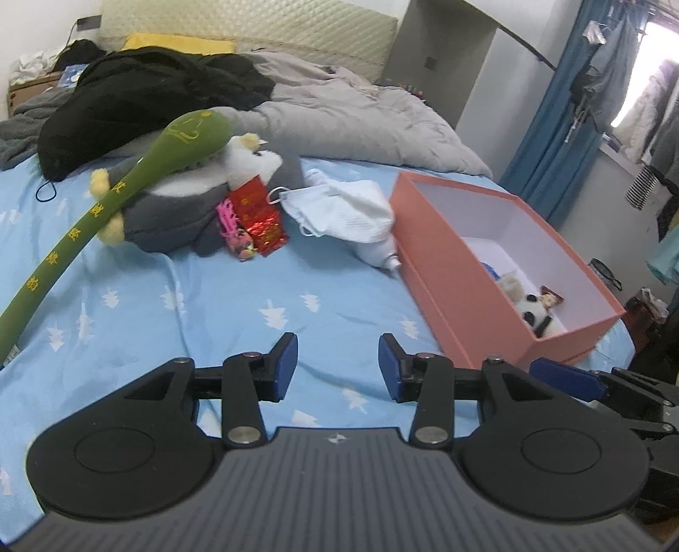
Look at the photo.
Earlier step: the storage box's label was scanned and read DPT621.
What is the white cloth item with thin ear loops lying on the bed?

It looks like a white face mask.

The red packet at (x=257, y=214) and the small panda plush at (x=531, y=307): distance? (in cm) Number only.

40.0

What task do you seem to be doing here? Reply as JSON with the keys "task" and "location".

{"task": "tidying up loose items, probably by putting them in the box", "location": "bed"}

From where this photo was taken, how far away is the long green plush stick at (x=110, y=207)? (in cm) Number only.

27.8

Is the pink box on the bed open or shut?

The pink box is open.

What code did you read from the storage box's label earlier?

The label's code was DPT621.

